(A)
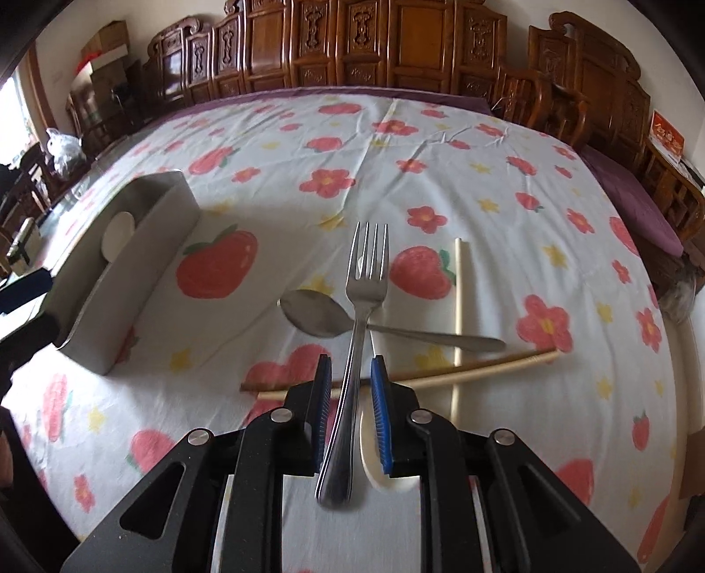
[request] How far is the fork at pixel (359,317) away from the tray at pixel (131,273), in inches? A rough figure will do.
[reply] Measured in 3D, the distance from the fork at pixel (359,317) to the tray at pixel (131,273) is 7 inches.
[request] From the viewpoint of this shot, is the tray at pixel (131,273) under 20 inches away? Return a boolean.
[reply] True
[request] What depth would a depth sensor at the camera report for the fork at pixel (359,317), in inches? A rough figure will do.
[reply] Relative to the camera, the fork at pixel (359,317) sits at a depth of 7 inches.
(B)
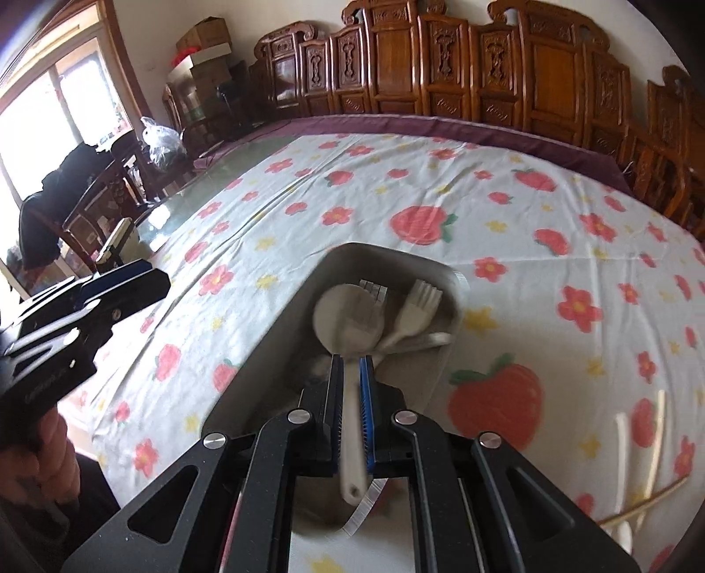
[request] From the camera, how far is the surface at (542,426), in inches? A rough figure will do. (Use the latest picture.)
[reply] The surface at (542,426) lies at roughly 6 inches from the camera.
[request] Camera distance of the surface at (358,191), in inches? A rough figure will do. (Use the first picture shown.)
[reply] The estimated depth of the surface at (358,191) from the camera is 10 inches.
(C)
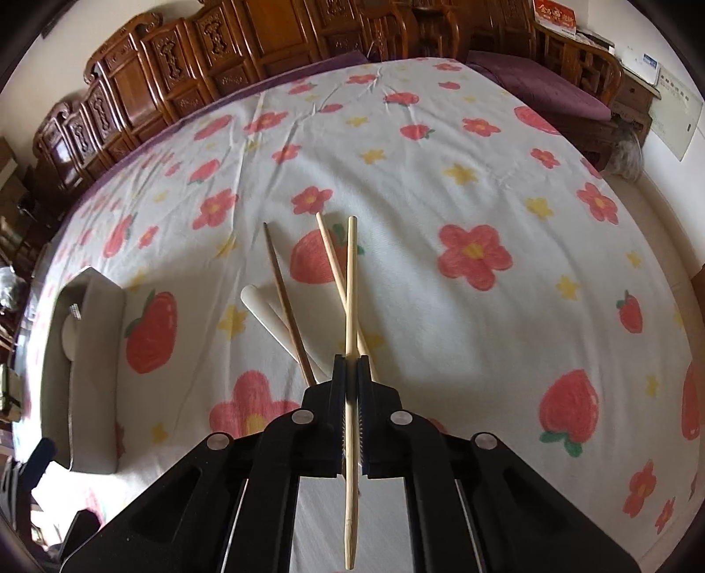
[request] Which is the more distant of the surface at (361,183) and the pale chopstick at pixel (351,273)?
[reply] Of the surface at (361,183) and the pale chopstick at pixel (351,273), the one farther from the camera is the surface at (361,183).
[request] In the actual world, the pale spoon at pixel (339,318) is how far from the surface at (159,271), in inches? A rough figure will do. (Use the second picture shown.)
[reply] The pale spoon at pixel (339,318) and the surface at (159,271) sit about 6 inches from each other.
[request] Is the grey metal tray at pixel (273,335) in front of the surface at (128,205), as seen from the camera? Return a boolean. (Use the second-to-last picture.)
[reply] True
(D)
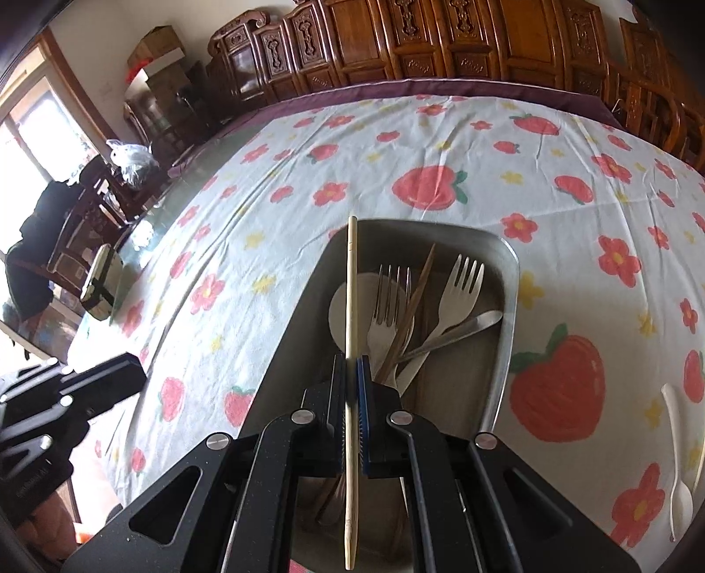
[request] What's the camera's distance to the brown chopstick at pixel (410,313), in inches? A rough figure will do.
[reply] The z-distance from the camera to the brown chopstick at pixel (410,313) is 7 inches.
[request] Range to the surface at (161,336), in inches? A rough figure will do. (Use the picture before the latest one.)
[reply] In camera coordinates, the surface at (161,336) has a depth of 7 inches.
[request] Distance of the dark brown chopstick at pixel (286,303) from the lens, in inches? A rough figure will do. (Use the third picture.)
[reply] The distance from the camera to the dark brown chopstick at pixel (286,303) is 7 inches.
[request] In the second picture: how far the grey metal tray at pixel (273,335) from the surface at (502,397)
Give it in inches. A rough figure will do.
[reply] The direct distance between the grey metal tray at pixel (273,335) and the surface at (502,397) works out to 7 inches.
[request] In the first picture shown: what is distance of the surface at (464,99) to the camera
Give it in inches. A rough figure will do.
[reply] The surface at (464,99) lies at roughly 30 inches from the camera.
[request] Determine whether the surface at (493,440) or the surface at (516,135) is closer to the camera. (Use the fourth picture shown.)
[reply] Out of the surface at (493,440) and the surface at (516,135), closest to the camera is the surface at (493,440).
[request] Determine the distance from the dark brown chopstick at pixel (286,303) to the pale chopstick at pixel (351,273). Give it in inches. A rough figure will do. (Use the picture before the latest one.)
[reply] From the dark brown chopstick at pixel (286,303) to the pale chopstick at pixel (351,273) it is 2 inches.
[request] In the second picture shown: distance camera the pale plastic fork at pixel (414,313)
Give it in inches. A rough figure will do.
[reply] The pale plastic fork at pixel (414,313) lies at roughly 9 inches from the camera.
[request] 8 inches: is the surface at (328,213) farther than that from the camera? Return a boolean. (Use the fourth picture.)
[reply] True
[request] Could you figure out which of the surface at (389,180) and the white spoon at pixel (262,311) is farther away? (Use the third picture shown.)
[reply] Ranking the surface at (389,180) and the white spoon at pixel (262,311) by depth, the farther comes out as the surface at (389,180).
